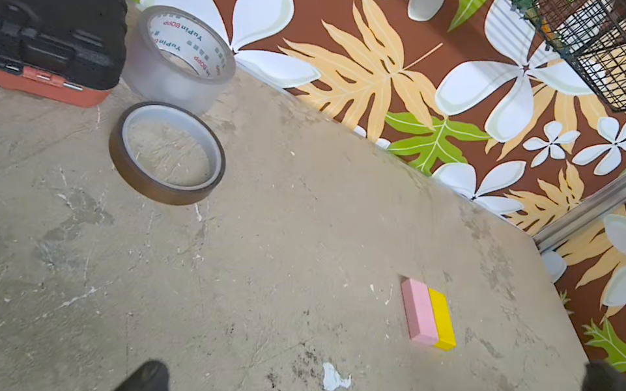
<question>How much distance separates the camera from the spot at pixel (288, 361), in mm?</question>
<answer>367</answer>
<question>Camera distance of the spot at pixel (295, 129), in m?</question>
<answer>0.540</answer>
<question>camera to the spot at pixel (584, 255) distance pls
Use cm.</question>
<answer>83.2</answer>
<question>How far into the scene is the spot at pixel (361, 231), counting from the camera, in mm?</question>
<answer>513</answer>
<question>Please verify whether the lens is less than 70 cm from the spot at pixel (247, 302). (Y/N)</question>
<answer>Y.</answer>
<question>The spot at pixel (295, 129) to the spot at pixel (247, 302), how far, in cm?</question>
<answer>23.0</answer>
